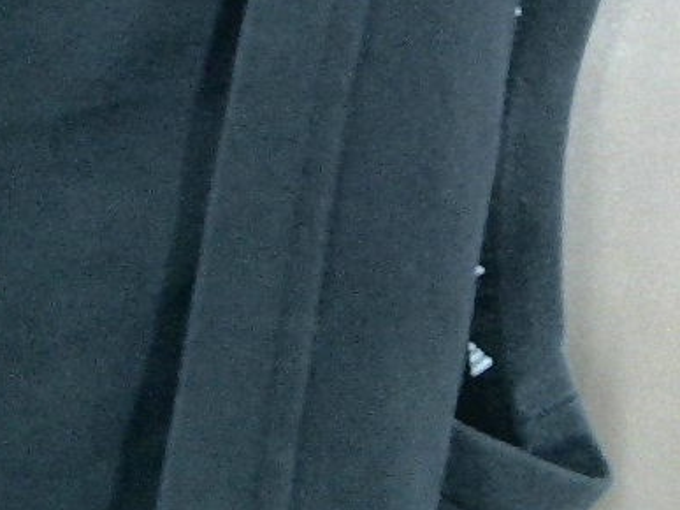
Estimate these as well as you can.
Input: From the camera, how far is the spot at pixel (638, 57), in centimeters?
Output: 18.1 centimeters
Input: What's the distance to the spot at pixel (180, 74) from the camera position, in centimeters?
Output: 16.1 centimeters
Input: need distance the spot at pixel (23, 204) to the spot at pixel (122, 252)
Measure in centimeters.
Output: 2.0 centimeters
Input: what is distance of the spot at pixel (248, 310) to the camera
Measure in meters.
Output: 0.149 meters
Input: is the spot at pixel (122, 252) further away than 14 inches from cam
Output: no
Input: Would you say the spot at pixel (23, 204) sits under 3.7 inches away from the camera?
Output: no
